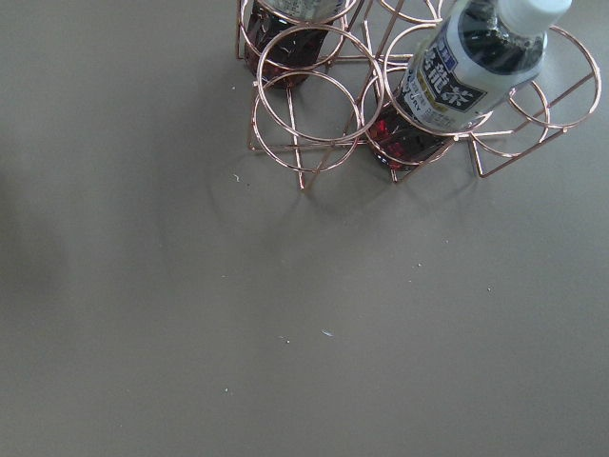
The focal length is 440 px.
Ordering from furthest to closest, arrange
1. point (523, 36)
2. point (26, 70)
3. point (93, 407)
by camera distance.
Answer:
point (26, 70) → point (93, 407) → point (523, 36)

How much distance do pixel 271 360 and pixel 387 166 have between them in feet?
0.673

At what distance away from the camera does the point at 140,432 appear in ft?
1.108

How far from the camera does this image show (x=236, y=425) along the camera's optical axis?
0.350 metres

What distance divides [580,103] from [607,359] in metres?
0.263

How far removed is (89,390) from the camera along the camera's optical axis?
338 millimetres

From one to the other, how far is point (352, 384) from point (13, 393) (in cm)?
26.1

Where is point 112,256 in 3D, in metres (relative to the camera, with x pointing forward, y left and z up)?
(0.360, 0.156, -0.021)

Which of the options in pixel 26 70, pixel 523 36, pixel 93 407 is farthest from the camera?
pixel 26 70

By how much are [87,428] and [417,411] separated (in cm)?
26.3

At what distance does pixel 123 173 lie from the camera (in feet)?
1.228

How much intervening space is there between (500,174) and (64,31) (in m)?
0.426

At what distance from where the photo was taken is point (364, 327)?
38.3 centimetres

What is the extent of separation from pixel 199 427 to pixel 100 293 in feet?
0.432

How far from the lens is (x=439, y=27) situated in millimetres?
264

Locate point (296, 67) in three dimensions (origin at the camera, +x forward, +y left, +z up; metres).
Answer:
(0.366, 0.007, 0.136)

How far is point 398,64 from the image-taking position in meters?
0.375

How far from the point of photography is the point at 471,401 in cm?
38.6

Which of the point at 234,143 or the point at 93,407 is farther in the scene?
the point at 234,143

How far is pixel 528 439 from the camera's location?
38.7 cm

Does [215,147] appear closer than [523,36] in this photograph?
No

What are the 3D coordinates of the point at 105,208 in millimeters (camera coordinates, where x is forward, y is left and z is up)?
(366, 165, 18)

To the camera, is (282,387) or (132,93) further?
(132,93)
